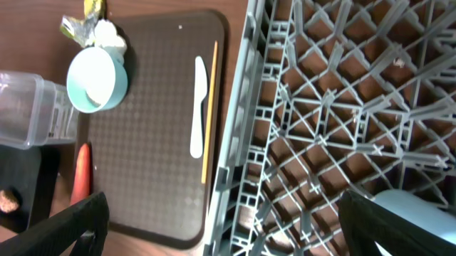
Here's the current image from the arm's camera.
I need the distance from the fingertips to the grey rack at <406, 151>. Use a full sentence. The grey rack at <406, 151> sits 30.1 centimetres from the gripper's fingertips.
